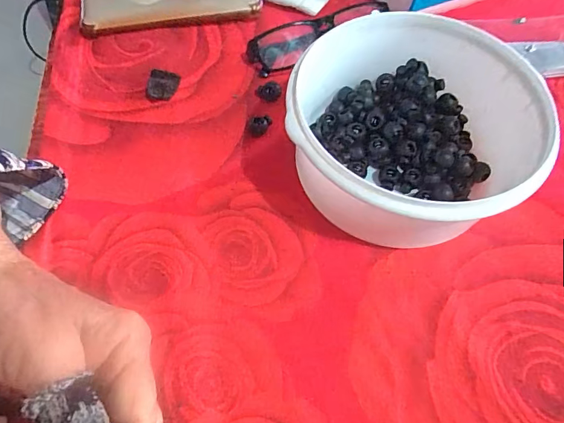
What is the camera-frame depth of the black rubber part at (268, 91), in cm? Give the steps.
Edges: (255, 92), (281, 91)
Actual size across the view ≈ 2.2 cm
Size in the image = sqrt((281 - 255)^2 + (92 - 91)^2) = 26 px
Focal length ≈ 410 px
Distance from the camera = focal length * actual size / size in the image = 410 * 2.2 / 26 = 34.7 cm
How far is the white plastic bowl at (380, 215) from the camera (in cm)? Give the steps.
Edges: (284, 129), (560, 129)
Actual size across the view ≈ 19.0 cm
Size in the image = 560 - 284 = 276 px
Distance from the camera = focal length * actual size / size in the image = 410 * 19.0 / 276 = 28.2 cm
